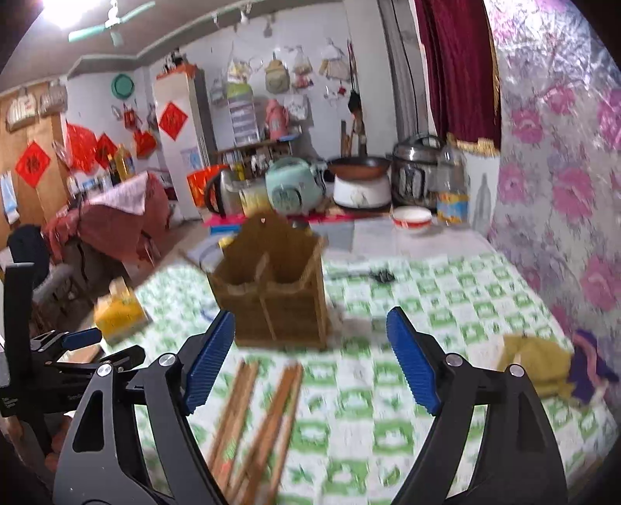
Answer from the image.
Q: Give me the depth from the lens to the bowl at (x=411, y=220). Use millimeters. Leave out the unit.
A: 631
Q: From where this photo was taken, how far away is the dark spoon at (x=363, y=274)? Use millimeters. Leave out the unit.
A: 495
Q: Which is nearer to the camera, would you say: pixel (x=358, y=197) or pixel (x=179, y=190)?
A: pixel (x=358, y=197)
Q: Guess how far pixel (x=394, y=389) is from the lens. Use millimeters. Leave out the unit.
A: 241
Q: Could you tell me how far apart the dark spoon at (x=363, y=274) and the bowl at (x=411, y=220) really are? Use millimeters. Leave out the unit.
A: 260
